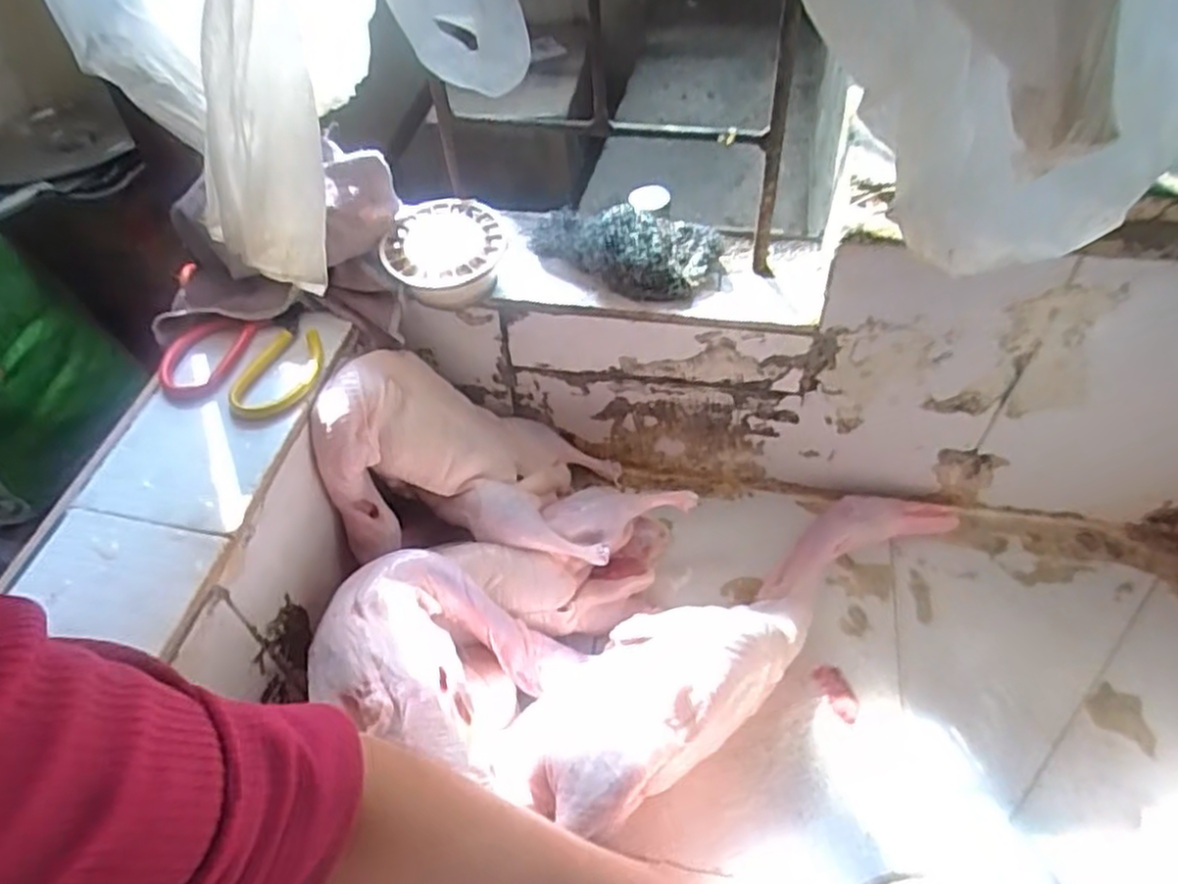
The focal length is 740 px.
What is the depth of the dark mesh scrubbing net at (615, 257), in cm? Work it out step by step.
Endpoints: (536, 222), (721, 278)
Real size ≈ 15.3 cm
Size in pixels = √((721 - 536)² + (278 - 222)²) = 193 px
Distance from the camera = focal length × real size / size in pixels = 740 × 15.3 / 193 = 58.7 cm
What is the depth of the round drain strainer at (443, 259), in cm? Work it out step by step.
Endpoints: (378, 247), (508, 247)
Real size ≈ 10.2 cm
Size in pixels = 508 - 378 = 130 px
Distance from the camera = focal length × real size / size in pixels = 740 × 10.2 / 130 = 58.1 cm
